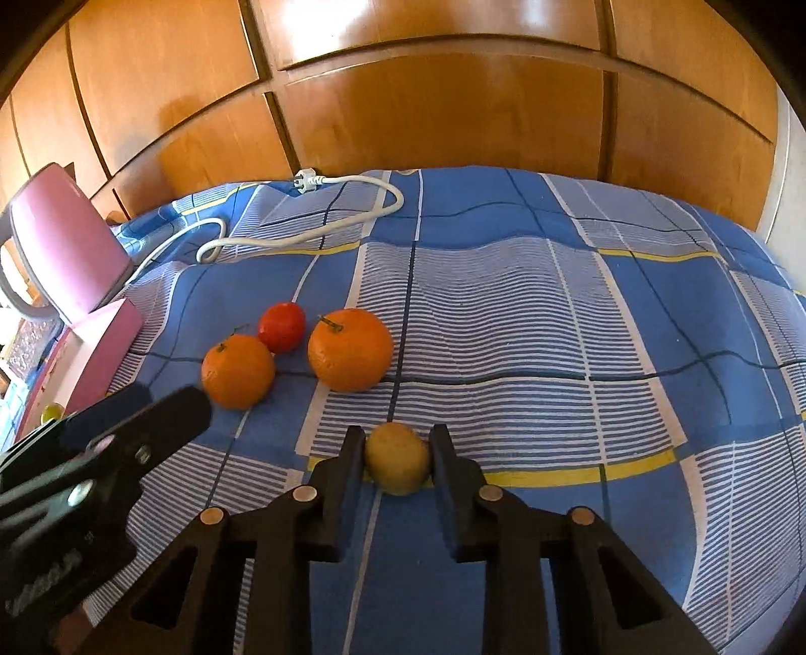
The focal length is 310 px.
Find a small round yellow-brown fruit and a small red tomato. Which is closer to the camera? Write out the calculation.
Small round yellow-brown fruit: at (396, 453), depth: about 10.2 cm
Small red tomato: at (281, 328), depth: about 15.9 cm
Compare the depths: 10.2 < 15.9
Answer: small round yellow-brown fruit
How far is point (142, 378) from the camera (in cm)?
17.5
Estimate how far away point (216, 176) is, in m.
0.334
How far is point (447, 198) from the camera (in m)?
0.249
